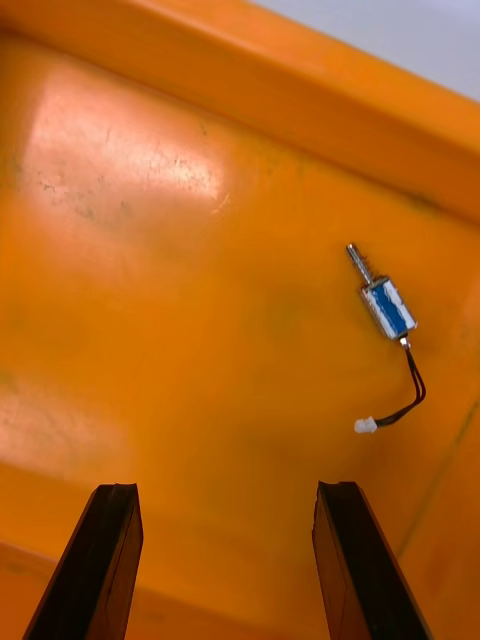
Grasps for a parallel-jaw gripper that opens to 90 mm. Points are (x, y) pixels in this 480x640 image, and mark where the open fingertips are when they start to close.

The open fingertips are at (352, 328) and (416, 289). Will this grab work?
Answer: Yes

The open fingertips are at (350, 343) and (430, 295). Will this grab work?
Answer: Yes

